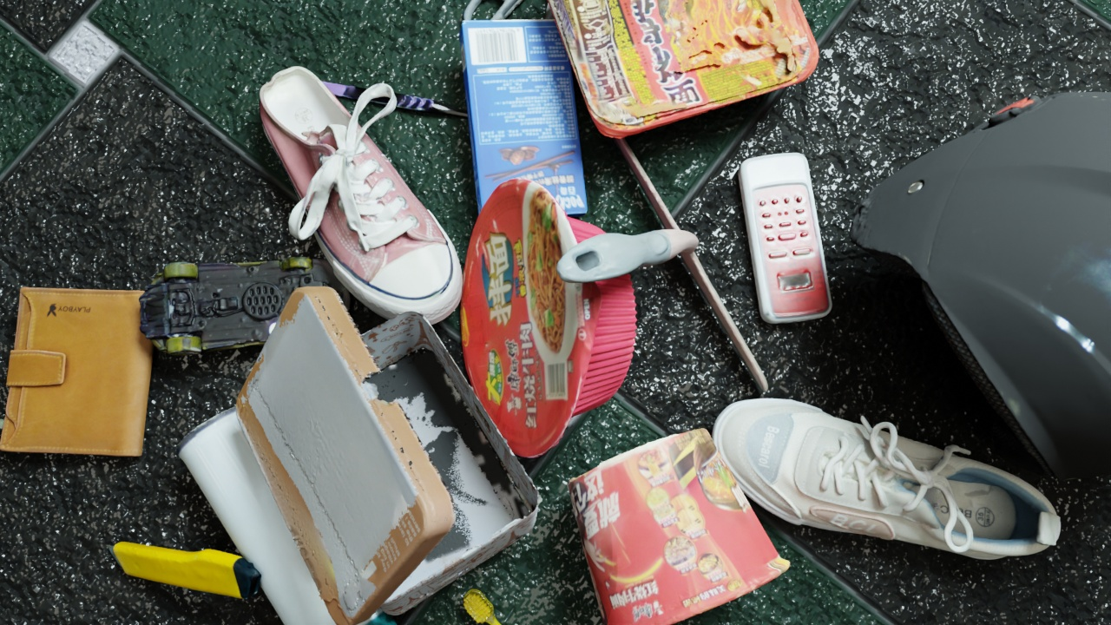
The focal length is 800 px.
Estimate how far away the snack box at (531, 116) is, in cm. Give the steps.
Edges: (548, 19), (570, 215)
True size across the view ~ 15.6 cm
Size in pixels = sqrt((570 - 548)**2 + (215 - 19)**2) = 197 px
Distance from the camera = focal length * true size / size in pixels = 800 * 15.6 / 197 = 63.4 cm
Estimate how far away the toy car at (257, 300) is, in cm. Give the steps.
Edges: (140, 310), (349, 300)
True size across the view ~ 16.4 cm
Size in pixels = sqrt((349 - 140)**2 + (310 - 300)**2) = 209 px
Distance from the camera = focal length * true size / size in pixels = 800 * 16.4 / 209 = 62.8 cm
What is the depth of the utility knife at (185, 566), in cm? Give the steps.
Edges: (112, 552), (260, 579)
True size across the view ~ 11.0 cm
Size in pixels = sqrt((260 - 112)**2 + (579 - 552)**2) = 150 px
Distance from the camera = focal length * true size / size in pixels = 800 * 11.0 / 150 = 58.7 cm
